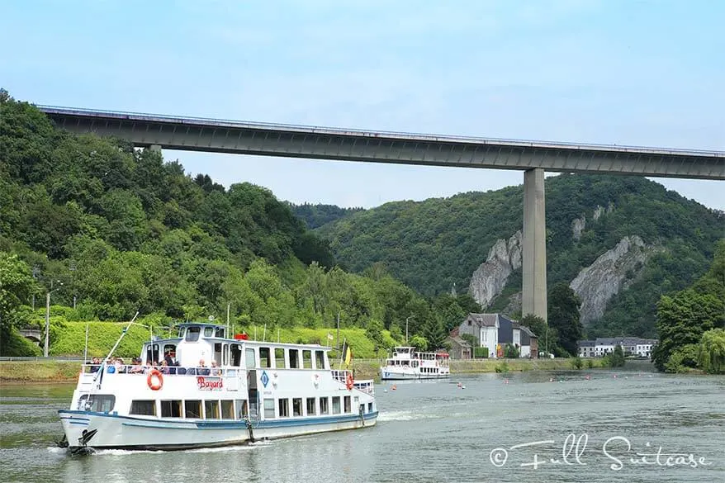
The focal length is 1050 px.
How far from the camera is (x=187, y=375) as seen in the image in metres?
45.6

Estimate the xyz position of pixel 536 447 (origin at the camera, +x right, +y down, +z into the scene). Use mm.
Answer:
(8141, 9669, 48969)

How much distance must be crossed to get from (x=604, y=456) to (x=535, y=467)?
4.91 metres

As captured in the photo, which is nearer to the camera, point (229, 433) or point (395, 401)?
point (229, 433)

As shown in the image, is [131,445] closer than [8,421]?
Yes

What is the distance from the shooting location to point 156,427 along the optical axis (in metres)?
44.2

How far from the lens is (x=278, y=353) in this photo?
51906 mm

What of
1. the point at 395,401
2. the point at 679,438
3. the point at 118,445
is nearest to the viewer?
the point at 118,445

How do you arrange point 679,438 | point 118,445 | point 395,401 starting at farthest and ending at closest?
point 395,401, point 679,438, point 118,445

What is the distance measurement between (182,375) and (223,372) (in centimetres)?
233

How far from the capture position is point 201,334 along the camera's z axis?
48188mm

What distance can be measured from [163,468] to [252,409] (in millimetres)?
7833

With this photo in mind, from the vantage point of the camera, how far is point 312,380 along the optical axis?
52625 mm

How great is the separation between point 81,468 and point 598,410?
39024 millimetres

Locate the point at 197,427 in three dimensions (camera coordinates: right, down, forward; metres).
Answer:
(-7.16, 8.07, 45.44)

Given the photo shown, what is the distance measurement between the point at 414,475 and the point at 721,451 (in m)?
15.7

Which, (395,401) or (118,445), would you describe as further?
(395,401)

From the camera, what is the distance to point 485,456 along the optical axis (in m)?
45.6

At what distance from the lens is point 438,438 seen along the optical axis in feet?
172

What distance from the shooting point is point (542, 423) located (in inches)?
2376

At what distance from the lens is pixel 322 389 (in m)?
53.6

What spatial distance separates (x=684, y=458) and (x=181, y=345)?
22977 mm

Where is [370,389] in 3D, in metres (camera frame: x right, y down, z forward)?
(0.45, 8.50, 60.16)
